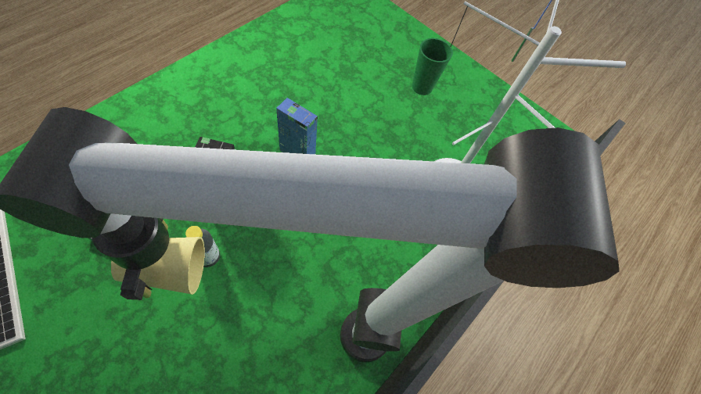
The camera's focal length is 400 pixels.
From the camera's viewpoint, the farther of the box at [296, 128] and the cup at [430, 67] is the box.
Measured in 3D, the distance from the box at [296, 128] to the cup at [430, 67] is 34.8 cm.
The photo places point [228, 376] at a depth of 81.7 cm.
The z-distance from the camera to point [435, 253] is 41.8 cm.
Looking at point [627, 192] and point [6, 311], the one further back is point [627, 192].
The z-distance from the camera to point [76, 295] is 85.7 cm.
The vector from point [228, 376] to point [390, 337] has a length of 37.7 cm.
